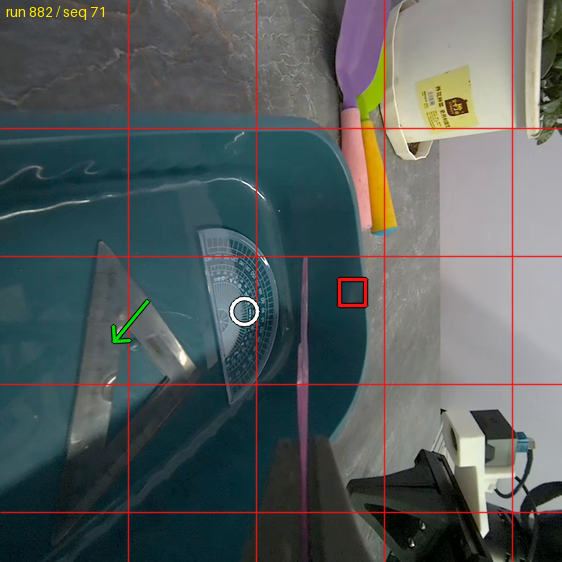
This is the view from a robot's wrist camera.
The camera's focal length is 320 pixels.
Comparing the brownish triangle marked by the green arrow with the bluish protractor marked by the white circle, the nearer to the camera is the brownish triangle.
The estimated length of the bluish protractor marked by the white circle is 9.6 cm.
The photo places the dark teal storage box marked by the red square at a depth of 20.5 cm.
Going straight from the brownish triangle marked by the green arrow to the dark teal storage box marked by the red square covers 13.6 cm.
